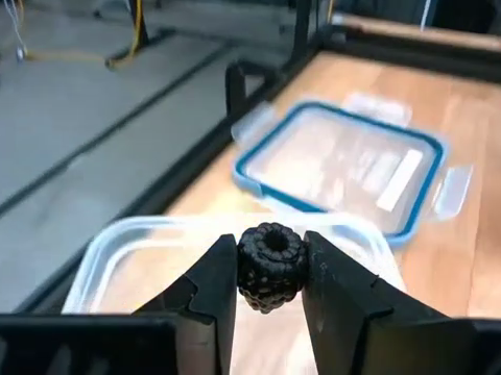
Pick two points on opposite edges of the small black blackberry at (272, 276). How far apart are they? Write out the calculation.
Actual span: about 2.5 cm
Endpoints: (272, 223), (272, 309)
Apparent span = 309 - 223 = 86 px
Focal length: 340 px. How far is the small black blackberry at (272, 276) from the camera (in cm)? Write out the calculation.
Distance = focal length * actual span / apparent span = 340 * 2.5 / 86 = 9.9 cm
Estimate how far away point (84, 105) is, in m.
2.152
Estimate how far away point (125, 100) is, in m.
2.178
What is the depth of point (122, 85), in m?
2.319
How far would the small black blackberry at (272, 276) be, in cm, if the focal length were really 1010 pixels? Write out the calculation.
Distance = focal length * actual span / apparent span = 1010 * 2.5 / 86 = 29.4 cm
